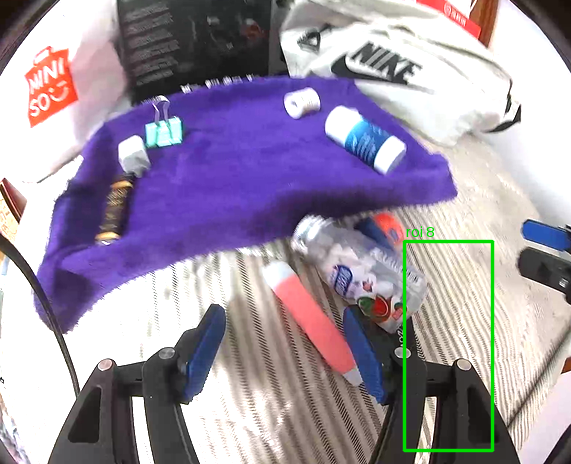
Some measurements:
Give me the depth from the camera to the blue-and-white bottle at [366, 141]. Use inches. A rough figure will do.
7 inches
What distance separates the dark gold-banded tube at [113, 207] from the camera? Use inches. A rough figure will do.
6 inches
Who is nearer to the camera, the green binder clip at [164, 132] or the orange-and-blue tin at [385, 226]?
the orange-and-blue tin
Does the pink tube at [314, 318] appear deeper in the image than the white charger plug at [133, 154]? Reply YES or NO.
NO
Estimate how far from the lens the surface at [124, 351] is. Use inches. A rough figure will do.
4 inches
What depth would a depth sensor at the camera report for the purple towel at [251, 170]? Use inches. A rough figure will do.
7 inches
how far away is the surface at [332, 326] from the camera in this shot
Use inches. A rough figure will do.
5 inches
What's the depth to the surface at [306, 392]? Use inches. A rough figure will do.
4 inches
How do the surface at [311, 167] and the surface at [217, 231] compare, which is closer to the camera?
the surface at [217, 231]
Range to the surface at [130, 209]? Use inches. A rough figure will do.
6 inches
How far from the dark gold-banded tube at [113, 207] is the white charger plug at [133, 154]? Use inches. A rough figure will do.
2 inches
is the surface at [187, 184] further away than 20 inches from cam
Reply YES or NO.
NO
